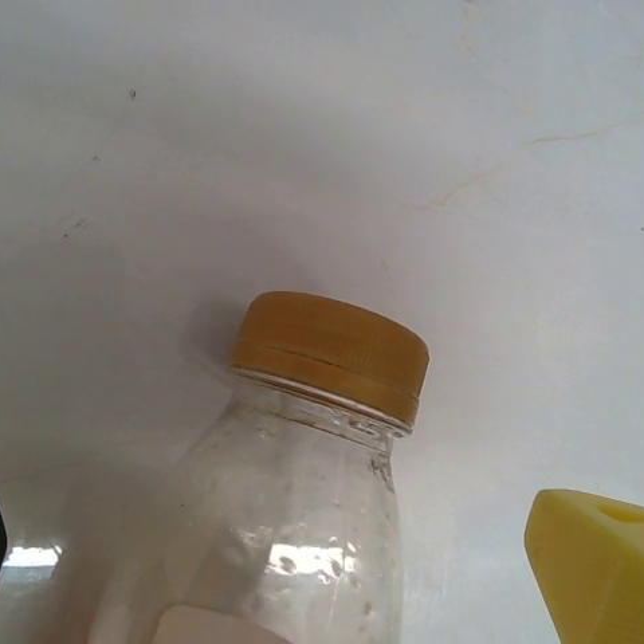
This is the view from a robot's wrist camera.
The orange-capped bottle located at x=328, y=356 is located 3 centimetres from the end effector's fingertips.
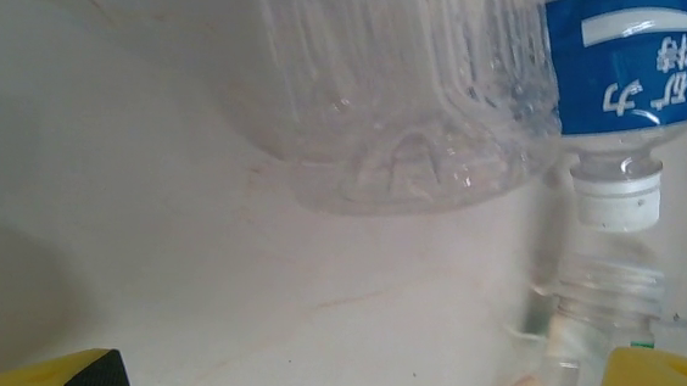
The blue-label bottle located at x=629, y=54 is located 13 centimetres from the end effector's fingertips.
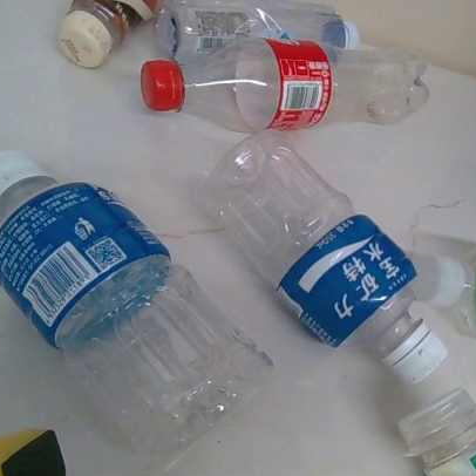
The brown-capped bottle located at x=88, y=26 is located 32 centimetres from the end effector's fingertips.
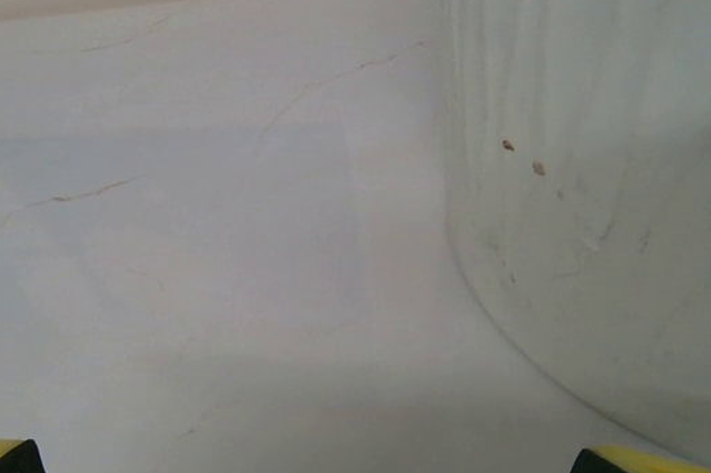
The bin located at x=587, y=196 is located 7 centimetres from the end effector's fingertips.
